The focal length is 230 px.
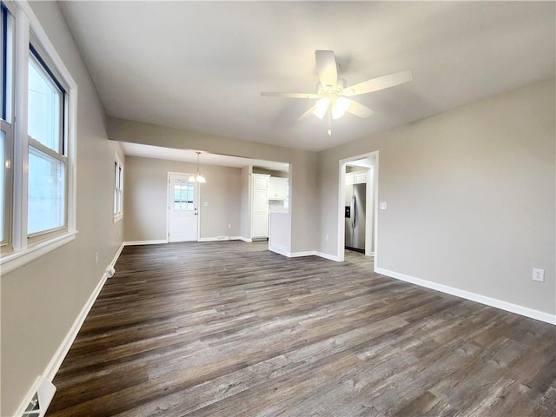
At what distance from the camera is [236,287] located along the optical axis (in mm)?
3035

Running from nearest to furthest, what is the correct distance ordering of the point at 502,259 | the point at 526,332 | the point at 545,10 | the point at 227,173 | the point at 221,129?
the point at 545,10 → the point at 526,332 → the point at 502,259 → the point at 221,129 → the point at 227,173

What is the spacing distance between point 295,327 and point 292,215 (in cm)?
310

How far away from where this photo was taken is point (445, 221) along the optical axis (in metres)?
3.00

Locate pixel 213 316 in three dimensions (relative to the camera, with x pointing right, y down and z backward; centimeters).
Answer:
(-63, 106, -224)

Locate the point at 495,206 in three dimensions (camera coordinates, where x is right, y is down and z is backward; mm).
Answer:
(2439, -24, -2574)

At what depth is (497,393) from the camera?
135 centimetres

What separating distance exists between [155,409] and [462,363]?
197cm

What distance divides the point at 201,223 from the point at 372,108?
224 inches

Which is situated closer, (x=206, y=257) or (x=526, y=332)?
(x=526, y=332)

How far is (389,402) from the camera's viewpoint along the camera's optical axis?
1271mm

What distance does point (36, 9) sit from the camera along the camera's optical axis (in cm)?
124

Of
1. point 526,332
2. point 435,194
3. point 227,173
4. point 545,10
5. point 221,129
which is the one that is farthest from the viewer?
point 227,173

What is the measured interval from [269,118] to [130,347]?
9.71 feet

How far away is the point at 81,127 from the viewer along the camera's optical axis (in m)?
2.02

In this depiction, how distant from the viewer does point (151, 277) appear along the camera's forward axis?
11.2 feet

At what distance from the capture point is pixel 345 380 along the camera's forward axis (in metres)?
1.43

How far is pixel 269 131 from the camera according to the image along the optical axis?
3.84 meters

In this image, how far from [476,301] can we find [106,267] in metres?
4.87

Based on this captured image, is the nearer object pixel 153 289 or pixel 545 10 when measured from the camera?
pixel 545 10

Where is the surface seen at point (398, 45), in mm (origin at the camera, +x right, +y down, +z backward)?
(952, -1289, -1817)

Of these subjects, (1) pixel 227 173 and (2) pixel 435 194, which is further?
(1) pixel 227 173

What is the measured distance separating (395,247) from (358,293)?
1185 millimetres
